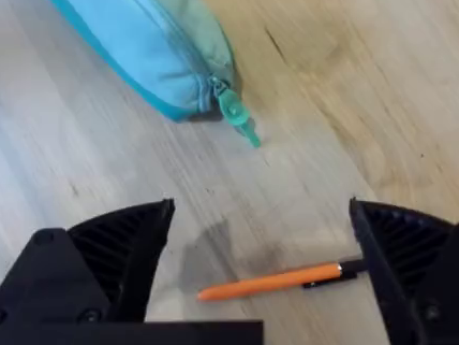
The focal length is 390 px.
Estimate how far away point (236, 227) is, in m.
0.322
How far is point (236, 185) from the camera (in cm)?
32.6
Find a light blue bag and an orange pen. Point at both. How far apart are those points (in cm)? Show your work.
Light blue bag: at (148, 25), depth ≈ 25.5 cm
Orange pen: at (312, 276), depth ≈ 30.5 cm
Gap in the image plane ≈ 21.0 cm
Depth gap = 30.5 - 25.5 = 5.0 cm
Total distance = √(gap in the image plane² + depth gap²) = √(21.0² + 5.0²) = 21.6 cm
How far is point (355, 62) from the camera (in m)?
0.334
